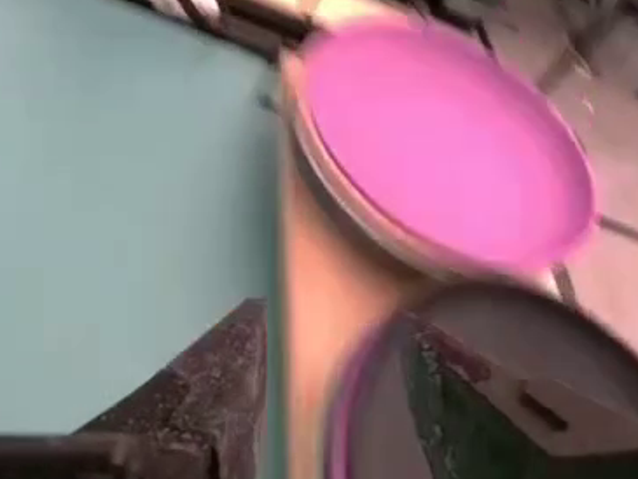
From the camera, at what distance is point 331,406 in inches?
8.29

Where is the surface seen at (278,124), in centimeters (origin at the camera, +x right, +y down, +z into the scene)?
(-3.0, -8.3, 40.8)

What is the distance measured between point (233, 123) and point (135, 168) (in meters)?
0.087

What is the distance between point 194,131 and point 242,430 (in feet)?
1.028

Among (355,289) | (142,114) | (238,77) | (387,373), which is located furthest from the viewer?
(238,77)

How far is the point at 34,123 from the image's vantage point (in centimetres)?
31.1

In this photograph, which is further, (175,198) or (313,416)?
(175,198)

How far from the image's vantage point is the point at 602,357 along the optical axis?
0.288m

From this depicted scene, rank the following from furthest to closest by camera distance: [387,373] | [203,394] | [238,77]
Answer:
[238,77] > [387,373] > [203,394]

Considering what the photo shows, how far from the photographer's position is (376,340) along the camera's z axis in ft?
0.740

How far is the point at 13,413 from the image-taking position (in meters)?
0.230

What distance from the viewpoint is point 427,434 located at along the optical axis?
92mm

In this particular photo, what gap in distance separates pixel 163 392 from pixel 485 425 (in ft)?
0.131

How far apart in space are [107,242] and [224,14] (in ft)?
0.767

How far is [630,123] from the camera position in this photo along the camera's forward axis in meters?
2.904

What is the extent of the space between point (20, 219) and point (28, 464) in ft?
0.912

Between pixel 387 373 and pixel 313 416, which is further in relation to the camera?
pixel 313 416

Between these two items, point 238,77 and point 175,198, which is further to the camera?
point 238,77

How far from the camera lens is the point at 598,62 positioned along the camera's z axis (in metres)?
3.198

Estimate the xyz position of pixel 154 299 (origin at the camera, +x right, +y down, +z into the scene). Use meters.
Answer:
(-0.086, 0.031, 0.288)

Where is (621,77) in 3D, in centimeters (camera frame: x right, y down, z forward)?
(164.4, -88.7, 320.3)

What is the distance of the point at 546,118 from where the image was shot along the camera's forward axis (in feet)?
1.227

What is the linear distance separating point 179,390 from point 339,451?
138 millimetres
